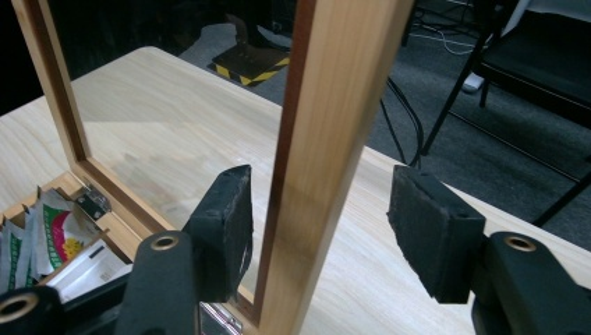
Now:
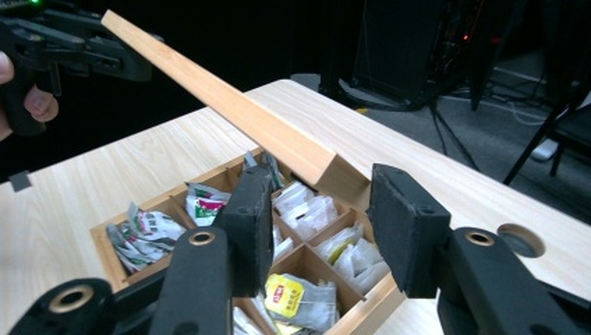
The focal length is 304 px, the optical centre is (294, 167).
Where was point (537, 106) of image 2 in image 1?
[465, 33]
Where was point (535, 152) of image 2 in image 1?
[466, 84]
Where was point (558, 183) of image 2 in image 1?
[486, 114]
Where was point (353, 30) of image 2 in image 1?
out of view
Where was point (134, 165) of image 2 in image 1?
out of view
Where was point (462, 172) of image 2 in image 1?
[364, 159]
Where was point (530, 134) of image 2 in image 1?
[460, 65]
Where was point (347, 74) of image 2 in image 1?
[267, 18]
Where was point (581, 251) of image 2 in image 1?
hidden
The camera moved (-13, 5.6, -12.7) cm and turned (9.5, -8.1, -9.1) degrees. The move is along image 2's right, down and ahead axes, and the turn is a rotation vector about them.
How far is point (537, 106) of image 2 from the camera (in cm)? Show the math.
Same point in image 1: (465, 33)
Lens distortion: small
Without the rotation = (465, 33) rotated by (-9.5, 8.1, 9.1) degrees = (532, 112)
Disparity in y = 112 − 106 = 6 px, too small to triangulate
Estimated depth ≈ 179.0 cm
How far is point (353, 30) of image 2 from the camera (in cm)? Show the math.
Same point in image 1: out of view, so can't triangulate
Estimated depth ≈ 167.8 cm
